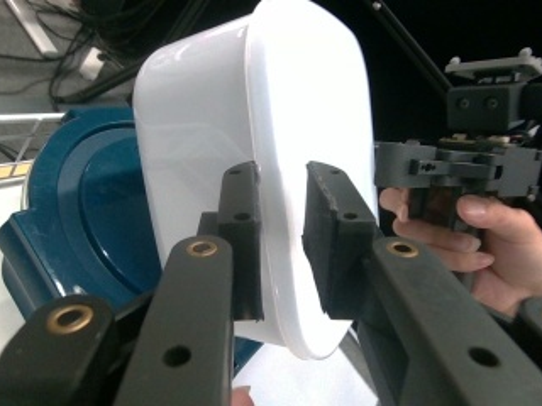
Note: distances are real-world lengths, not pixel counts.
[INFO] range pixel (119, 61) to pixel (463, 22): 1.438 m
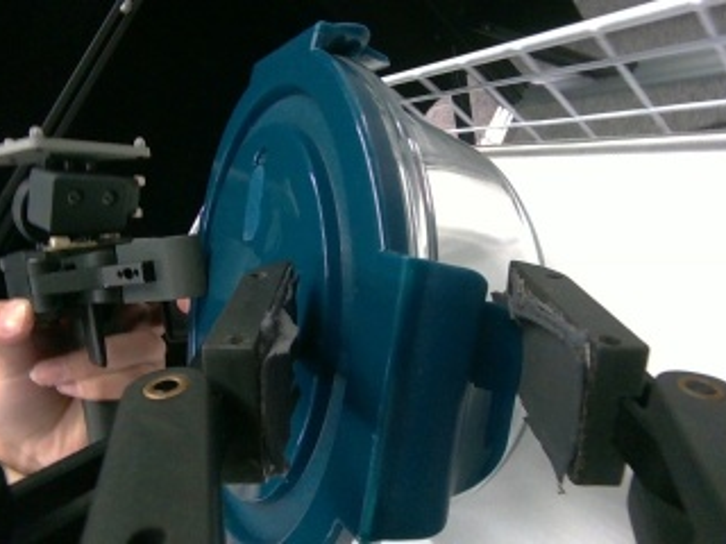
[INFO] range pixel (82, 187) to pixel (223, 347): 0.226 m
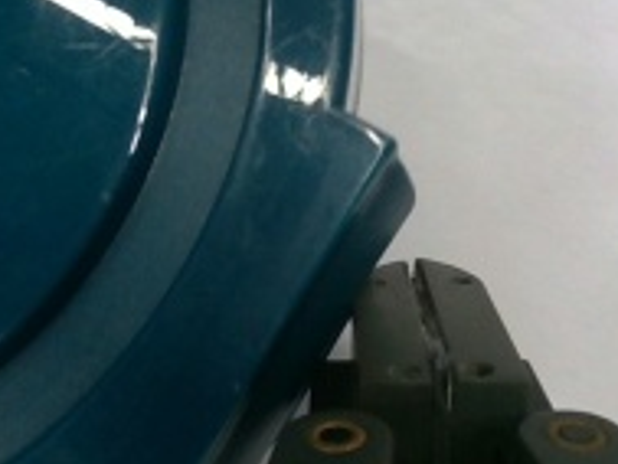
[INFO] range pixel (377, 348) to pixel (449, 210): 0.073 m
